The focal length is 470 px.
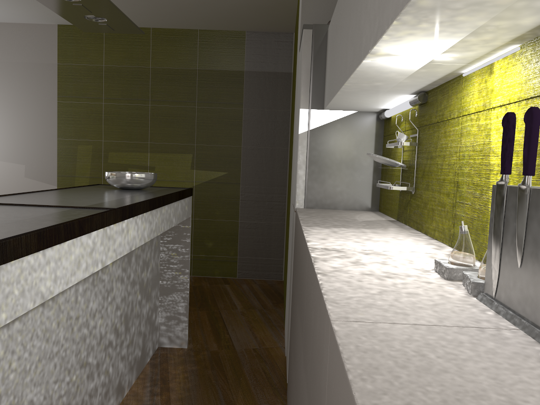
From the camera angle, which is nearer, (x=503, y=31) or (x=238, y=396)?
(x=503, y=31)

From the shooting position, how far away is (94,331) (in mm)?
2121

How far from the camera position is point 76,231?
1406 mm

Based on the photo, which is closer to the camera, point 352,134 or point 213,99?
point 352,134

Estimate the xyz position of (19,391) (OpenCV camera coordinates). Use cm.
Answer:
(-81, 61, 151)

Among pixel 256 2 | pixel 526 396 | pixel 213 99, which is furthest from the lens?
pixel 213 99

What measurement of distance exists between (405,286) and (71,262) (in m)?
0.97

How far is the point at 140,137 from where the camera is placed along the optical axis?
523 cm

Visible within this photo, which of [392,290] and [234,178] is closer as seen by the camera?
[392,290]

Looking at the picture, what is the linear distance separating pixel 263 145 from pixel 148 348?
2.77 m

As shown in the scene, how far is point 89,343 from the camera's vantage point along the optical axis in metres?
2.07

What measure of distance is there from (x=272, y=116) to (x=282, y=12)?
113 centimetres

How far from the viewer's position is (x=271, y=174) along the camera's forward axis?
5.23 m

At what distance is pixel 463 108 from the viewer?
1436 mm

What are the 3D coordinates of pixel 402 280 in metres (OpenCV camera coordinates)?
(0.29, 0.17, 1.02)

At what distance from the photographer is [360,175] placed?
259cm

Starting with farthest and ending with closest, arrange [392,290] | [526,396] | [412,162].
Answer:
[412,162]
[392,290]
[526,396]

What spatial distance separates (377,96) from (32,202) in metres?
1.50

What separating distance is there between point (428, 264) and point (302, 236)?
1.97 ft

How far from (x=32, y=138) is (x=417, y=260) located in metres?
5.13

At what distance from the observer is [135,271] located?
2696 millimetres

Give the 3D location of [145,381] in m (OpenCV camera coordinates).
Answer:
(-0.74, 1.07, 2.80)

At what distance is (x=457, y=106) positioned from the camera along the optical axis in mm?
1485
